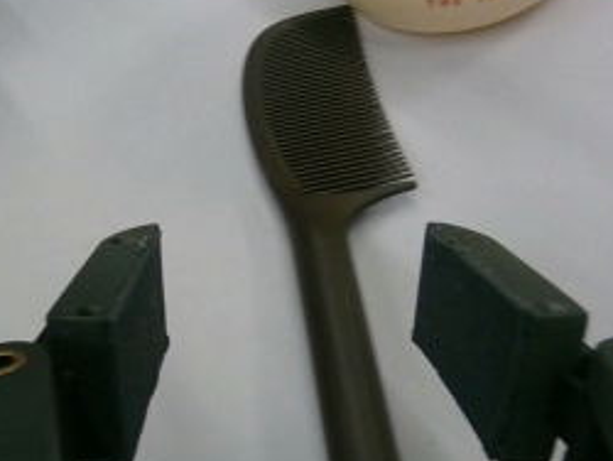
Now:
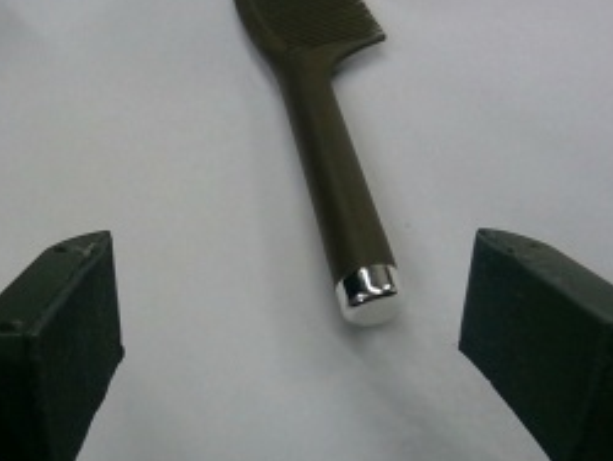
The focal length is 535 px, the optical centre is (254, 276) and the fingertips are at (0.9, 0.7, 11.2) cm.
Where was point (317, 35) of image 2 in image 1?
[336, 174]
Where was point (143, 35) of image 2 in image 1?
[141, 137]
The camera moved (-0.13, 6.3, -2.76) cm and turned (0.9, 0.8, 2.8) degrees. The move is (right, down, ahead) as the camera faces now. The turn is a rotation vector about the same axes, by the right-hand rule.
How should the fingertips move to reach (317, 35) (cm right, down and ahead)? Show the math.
Match in image 1: (336, 174)
Lens distortion: small
Without the rotation = (336, 174) rotated by (-0.9, -0.8, -2.8) degrees = (323, 179)
Parallax in y = 179 - 35 = 144 px
Pixels from centre = 179 - 276 = -97 px
Depth = (focal length * move down - pixels from centre * move ahead) / parallax = (535 * 6.3 - (-97) * (-2.76)) / 144 = (3370.5 - 267.72) / 144 = 3102.78 / 144 = 21.5 cm
Right of the camera = (x - centre x) * depth / focal length = (317 - 254) * 21.5 / 535 = 2.5 cm
Down from the camera = (y - centre y) * depth / focal length = (35 - 276) * 21.5 / 535 = -9.7 cm
Offset = (right, down, depth) - fingertips = (2.5, -9.7, 21.5) - (0.9, 0.7, 11.2) = (1.6, -10.4, 10.3) cm
Is that point where the fingertips would close? no
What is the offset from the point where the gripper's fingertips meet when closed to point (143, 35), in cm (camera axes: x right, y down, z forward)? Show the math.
Match in image 1: (141, 137)
Lens distortion: small
Without the rotation = (141, 137) rotated by (-0.9, -0.8, -2.8) degrees = (127, 151)
Parallax in y = 151 - 35 = 116 px
Pixels from centre = 151 - 276 = -125 px
Depth = (focal length * move down - pixels from centre * move ahead) / parallax = (535 * 6.3 - (-125) * (-2.76)) / 116 = (3370.5 - 345) / 116 = 3025.5 / 116 = 26.1 cm
Right of the camera = (x - centre x) * depth / focal length = (143 - 254) * 26.1 / 535 = -5.4 cm
Down from the camera = (y - centre y) * depth / focal length = (35 - 276) * 26.1 / 535 = -11.8 cm
Offset = (right, down, depth) - fingertips = (-5.4, -11.8, 26.1) - (0.9, 0.7, 11.2) = (-6.3, -12.5, 14.9) cm
Is that point where the fingertips would close? no
